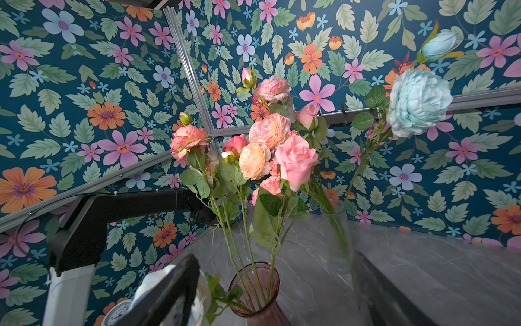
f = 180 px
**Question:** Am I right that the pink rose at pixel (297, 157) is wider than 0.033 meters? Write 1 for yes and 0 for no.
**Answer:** 1

